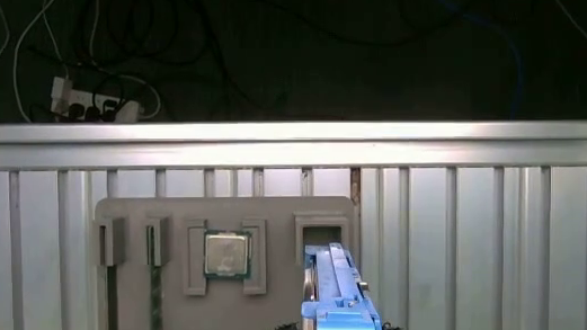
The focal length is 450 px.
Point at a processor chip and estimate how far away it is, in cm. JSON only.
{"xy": [225, 248], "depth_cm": 34.4}
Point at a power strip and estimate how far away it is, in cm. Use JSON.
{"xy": [65, 96], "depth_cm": 114.8}
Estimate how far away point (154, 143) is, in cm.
36.0
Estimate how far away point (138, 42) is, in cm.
116.7
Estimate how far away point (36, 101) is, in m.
1.17
